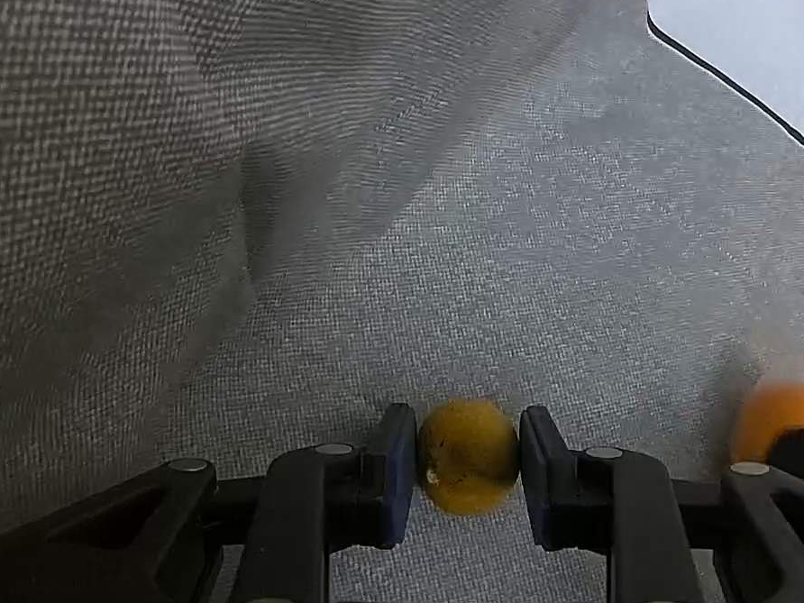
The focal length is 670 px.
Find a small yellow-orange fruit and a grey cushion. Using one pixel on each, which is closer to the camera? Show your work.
Small yellow-orange fruit: at (470, 454), depth ≈ 13.7 cm
Grey cushion: at (43, 18), depth ≈ 5.4 cm
Depths: 5.4 < 13.7
Closer to the camera: grey cushion
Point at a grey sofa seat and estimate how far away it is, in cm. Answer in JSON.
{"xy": [582, 217], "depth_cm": 22.3}
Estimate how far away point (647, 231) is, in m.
0.229
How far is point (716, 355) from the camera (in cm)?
21.5
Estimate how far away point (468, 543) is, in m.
0.166
